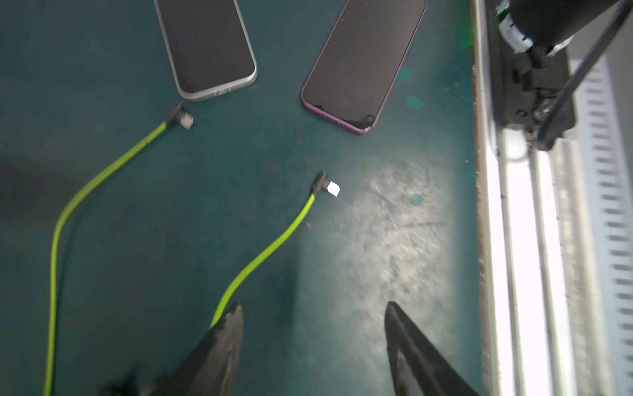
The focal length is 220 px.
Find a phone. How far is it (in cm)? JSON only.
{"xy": [346, 89], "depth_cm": 20.1}
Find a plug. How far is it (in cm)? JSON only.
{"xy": [179, 116], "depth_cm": 19.1}
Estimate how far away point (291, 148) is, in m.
0.19
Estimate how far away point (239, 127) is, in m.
0.20
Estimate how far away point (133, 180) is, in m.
0.18
